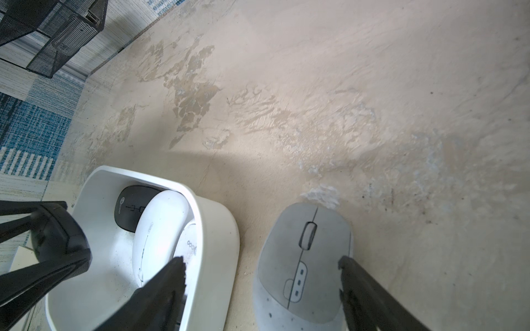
Point to a grey mouse, then give the depth in millimeters.
(x=304, y=258), 125 mm

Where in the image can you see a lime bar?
not in this picture

